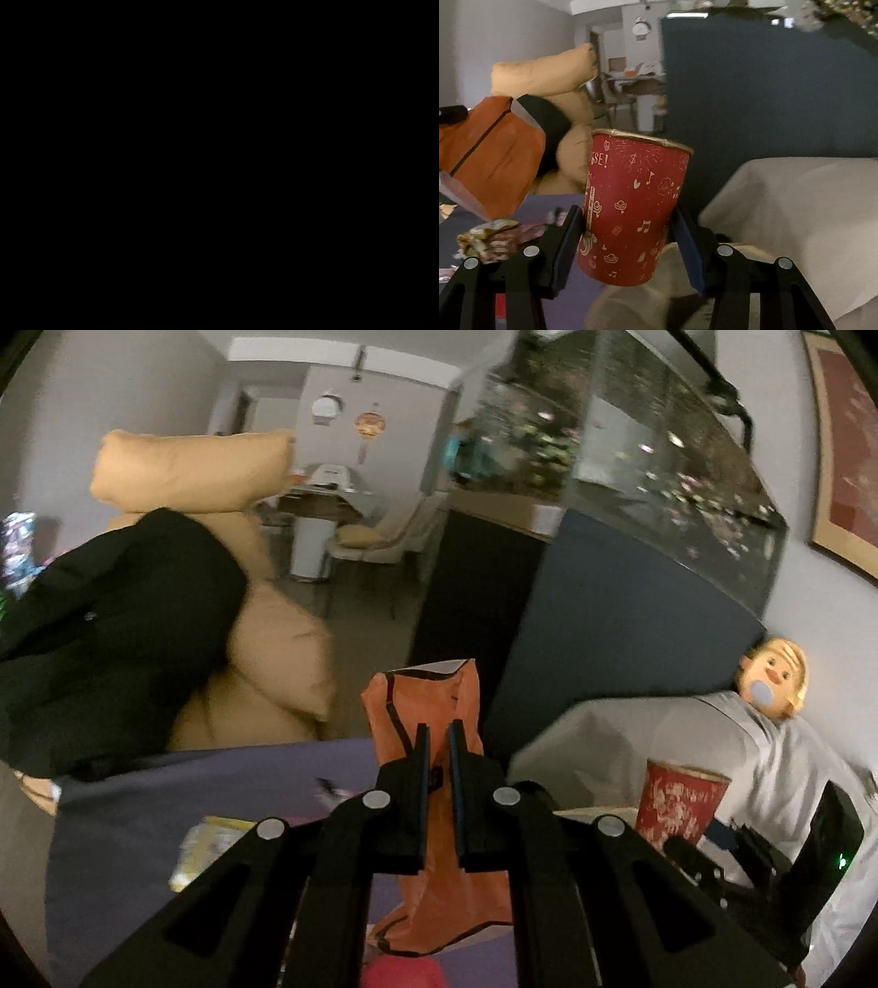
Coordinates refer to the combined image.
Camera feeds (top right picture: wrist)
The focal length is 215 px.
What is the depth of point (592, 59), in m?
1.056
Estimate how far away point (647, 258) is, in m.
0.105
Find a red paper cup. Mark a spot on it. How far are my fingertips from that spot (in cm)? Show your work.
Where the fingertips would meet: at (628, 215), depth ≈ 12.9 cm
Red paper cup: at (632, 211), depth ≈ 9.8 cm
Forward = object depth - fingertip depth = 9.8 - 12.9 = -3.1 cm
Right of the fingertips ≈ 0.2 cm
Down from the fingertips ≈ -1.1 cm
Distance = sqrt(forward^2 + right^2 + down^2) = sqrt((-3.1)^2 + 0.2^2 + (-1.1)^2) = 3.3 cm
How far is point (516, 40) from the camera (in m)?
2.455
